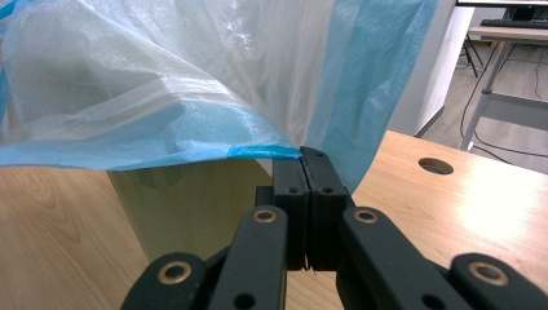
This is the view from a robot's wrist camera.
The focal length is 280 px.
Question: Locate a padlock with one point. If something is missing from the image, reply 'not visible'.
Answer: not visible

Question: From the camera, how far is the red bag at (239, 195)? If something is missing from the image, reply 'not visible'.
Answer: not visible

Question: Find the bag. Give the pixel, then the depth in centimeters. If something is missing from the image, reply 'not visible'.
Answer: (160, 97), 13.3 cm

